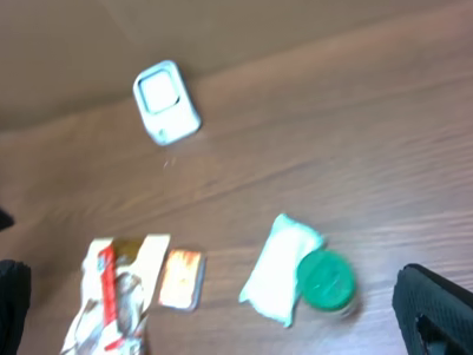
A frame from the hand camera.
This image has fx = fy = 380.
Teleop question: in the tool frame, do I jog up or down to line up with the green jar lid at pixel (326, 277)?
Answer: down
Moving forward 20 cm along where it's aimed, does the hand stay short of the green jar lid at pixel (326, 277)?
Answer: yes
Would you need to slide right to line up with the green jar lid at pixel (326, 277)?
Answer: yes
